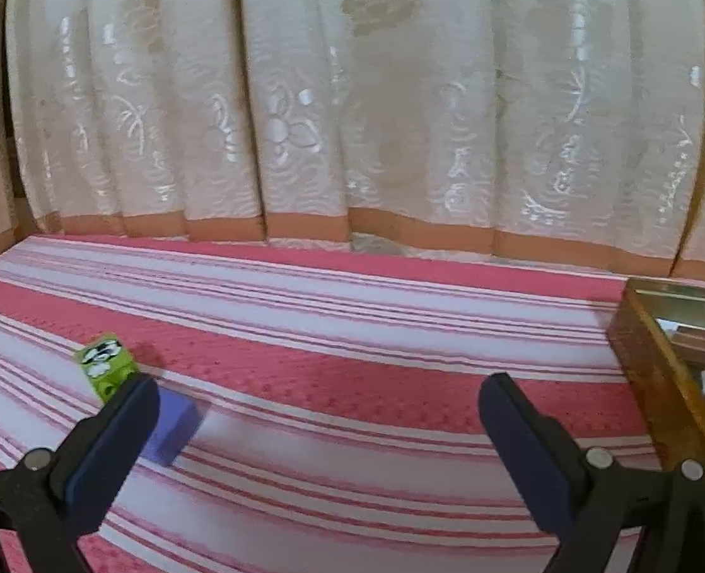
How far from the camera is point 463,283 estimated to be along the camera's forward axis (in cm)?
36.0

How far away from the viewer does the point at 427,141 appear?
345mm

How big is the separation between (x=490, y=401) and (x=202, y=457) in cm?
15.5

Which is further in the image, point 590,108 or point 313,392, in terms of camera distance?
point 590,108

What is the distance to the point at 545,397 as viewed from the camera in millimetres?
230

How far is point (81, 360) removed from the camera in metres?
0.191

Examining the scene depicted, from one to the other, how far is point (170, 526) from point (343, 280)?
0.845ft

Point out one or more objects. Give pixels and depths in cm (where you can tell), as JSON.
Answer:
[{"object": "purple block", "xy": [174, 422], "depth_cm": 17.6}, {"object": "green printed block", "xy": [106, 361], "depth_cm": 19.1}, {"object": "cream patterned curtain", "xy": [330, 57]}, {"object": "red-and-white striped cloth", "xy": [330, 327], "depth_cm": 29.3}]

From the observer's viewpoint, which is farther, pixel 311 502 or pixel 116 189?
pixel 116 189

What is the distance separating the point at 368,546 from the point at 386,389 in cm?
10.7

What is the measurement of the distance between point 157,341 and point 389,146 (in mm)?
280

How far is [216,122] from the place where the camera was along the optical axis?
0.342m

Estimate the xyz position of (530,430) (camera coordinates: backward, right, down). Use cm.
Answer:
(-7.9, 4.2, 3.4)

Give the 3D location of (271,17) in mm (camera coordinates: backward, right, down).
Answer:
(-274, -67, -237)

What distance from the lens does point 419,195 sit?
1.244 ft

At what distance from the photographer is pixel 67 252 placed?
1.271ft

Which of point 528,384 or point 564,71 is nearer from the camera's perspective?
point 528,384

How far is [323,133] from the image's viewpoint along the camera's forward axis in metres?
0.343
